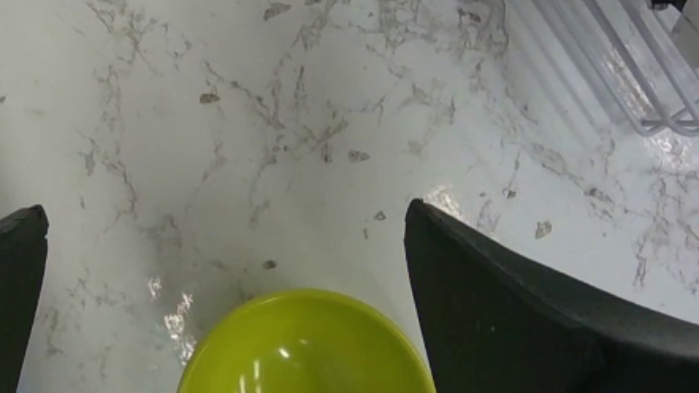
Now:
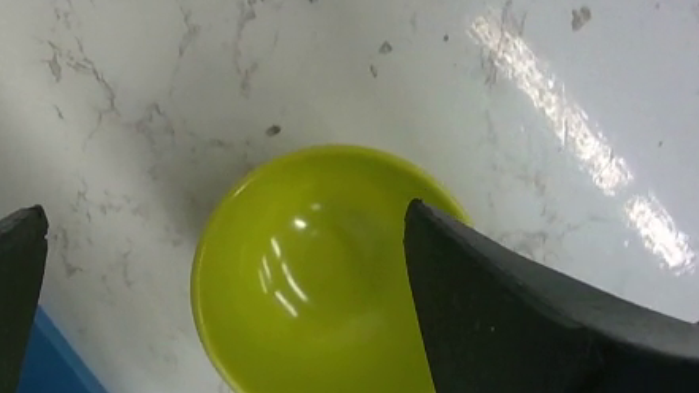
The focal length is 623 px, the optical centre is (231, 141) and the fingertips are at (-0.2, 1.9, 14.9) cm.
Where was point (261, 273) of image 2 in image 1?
[236, 392]
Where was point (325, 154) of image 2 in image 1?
[314, 296]
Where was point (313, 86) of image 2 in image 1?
[312, 234]
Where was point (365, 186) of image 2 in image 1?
[343, 332]
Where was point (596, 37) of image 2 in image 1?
[553, 248]
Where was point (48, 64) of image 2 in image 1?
[84, 157]
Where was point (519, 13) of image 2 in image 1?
[494, 214]
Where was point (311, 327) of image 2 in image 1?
out of view
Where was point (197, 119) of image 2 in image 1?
[205, 239]
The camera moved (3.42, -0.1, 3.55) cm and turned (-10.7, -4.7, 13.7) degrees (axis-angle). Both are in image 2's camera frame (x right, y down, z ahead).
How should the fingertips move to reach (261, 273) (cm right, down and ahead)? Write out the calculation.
Match in image 1: (236, 392)
Lens distortion: small
Without the rotation = (236, 392) rotated by (10.7, 4.7, -13.7) degrees = (329, 253)
Shift in x = 329 − 261 = 68 px
Pixels from centre = 329 − 231 = 98 px
Depth = (focal length × move right − pixels from centre × move ahead) ÷ shift = (623 × 3.42 − 98 × 3.55) ÷ 68 = (2130.66 − 347.9) ÷ 68 = 1782.76 ÷ 68 = 26.2 cm
Right of the camera = (x − centre x) × depth ÷ focal length = (261 − 231) × 26.2 ÷ 623 = 1.3 cm
Down from the camera = (y − centre y) × depth ÷ focal length = (273 − 141) × 26.2 ÷ 623 = 5.6 cm
Offset = (right, down, depth) − fingertips = (1.3, 5.6, 26.2) − (-0.2, 1.9, 14.9) = (1.5, 3.7, 11.3) cm
Between the fingers? no
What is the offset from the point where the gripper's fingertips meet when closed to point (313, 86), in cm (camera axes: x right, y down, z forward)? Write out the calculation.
Match in image 1: (312, 234)
Lens distortion: small
Without the rotation = (312, 234) rotated by (10.7, 4.7, -13.7) degrees = (370, 90)
Shift in x = 370 − 313 = 57 px
Pixels from centre = 370 − 231 = 139 px
Depth = (focal length × move right − pixels from centre × move ahead) ÷ shift = (623 × 3.42 − 139 × 3.55) ÷ 57 = (2130.66 − 493.45) ÷ 57 = 1637.21 ÷ 57 = 28.7 cm
Right of the camera = (x − centre x) × depth ÷ focal length = (313 − 231) × 28.7 ÷ 623 = 3.8 cm
Down from the camera = (y − centre y) × depth ÷ focal length = (86 − 141) × 28.7 ÷ 623 = -2.5 cm
Offset = (right, down, depth) − fingertips = (3.8, -2.5, 28.7) − (-0.2, 1.9, 14.9) = (4.0, -4.4, 13.8) cm
Between the fingers? no
